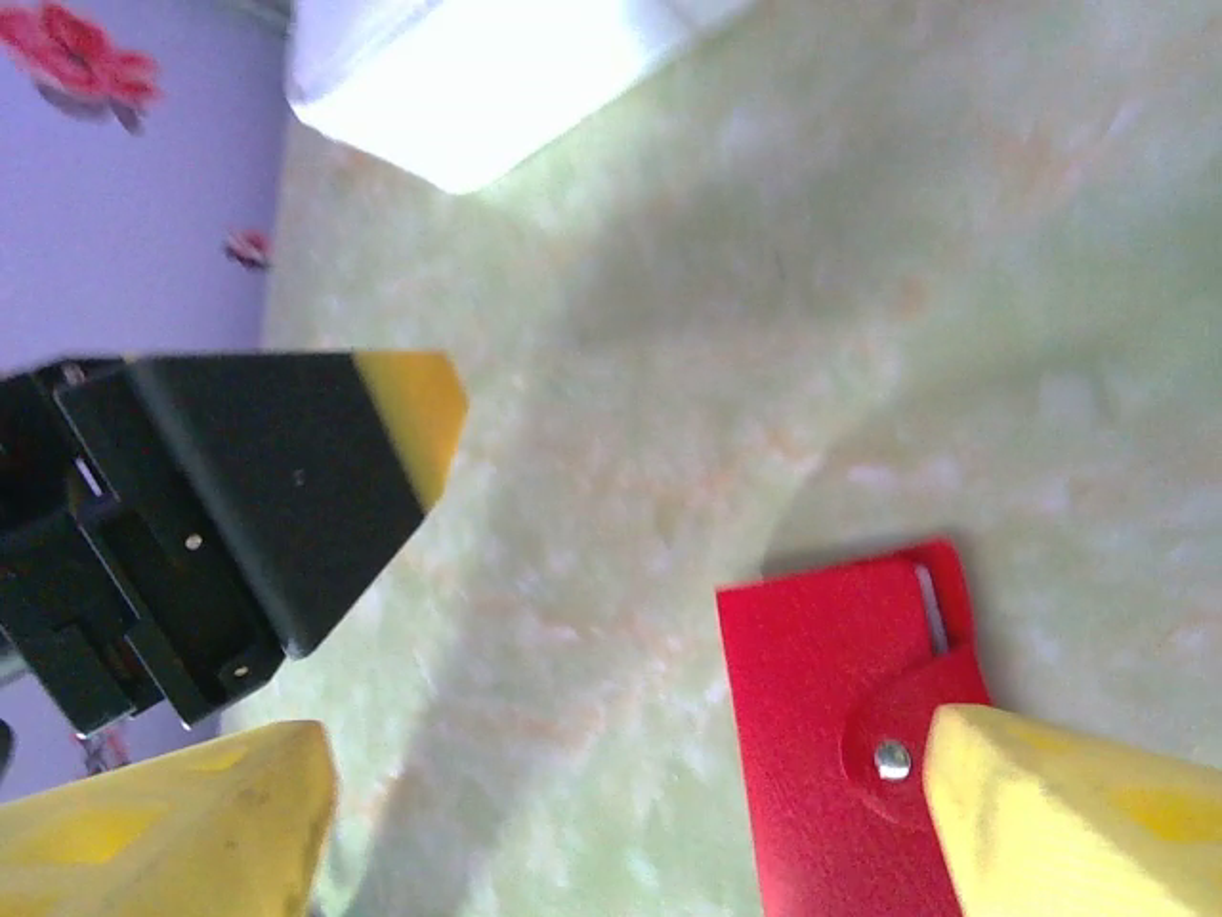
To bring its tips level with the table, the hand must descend 15.3 cm.
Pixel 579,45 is 3.6 cm above the table.
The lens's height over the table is 22.5 cm.
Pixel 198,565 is 18.1 cm above the table.
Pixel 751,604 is 1.5 cm above the table.
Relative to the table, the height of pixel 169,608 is 18.4 cm.
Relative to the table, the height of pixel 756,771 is 1.6 cm.
